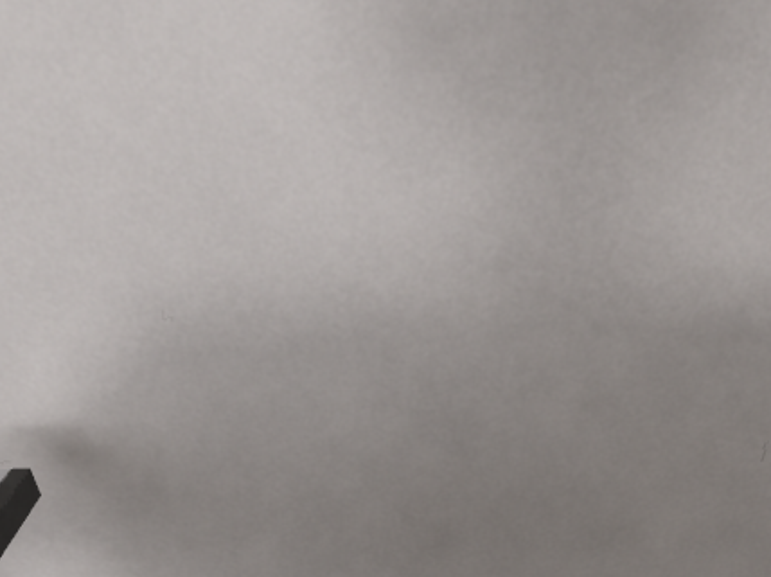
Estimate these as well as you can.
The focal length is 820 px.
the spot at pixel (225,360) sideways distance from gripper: left: 1.1 inches
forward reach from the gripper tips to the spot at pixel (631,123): 0.8 inches
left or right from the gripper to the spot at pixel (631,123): right
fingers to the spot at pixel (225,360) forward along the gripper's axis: 0.5 inches
